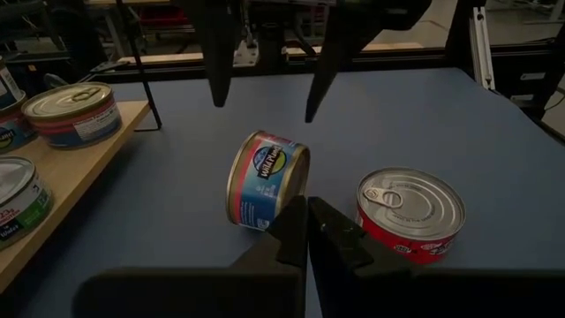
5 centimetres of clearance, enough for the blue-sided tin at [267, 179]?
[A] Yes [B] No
B
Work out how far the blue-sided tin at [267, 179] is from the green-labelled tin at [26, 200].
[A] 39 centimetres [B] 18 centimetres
B
